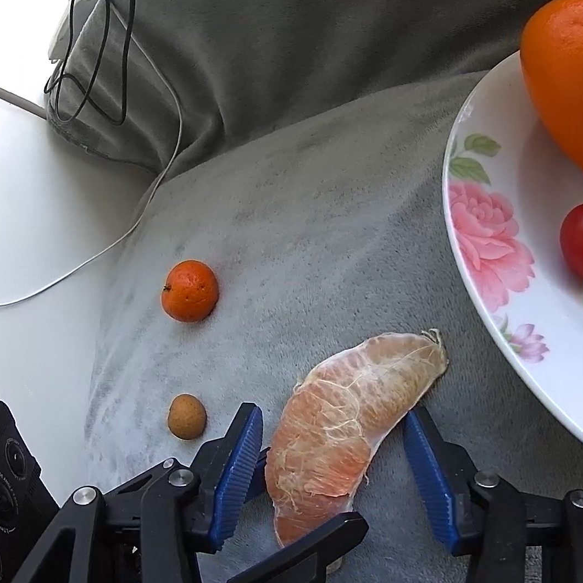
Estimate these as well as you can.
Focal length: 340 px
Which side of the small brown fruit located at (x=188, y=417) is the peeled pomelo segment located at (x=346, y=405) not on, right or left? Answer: Left.
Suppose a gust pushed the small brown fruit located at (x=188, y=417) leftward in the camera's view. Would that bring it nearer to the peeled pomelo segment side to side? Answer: No.
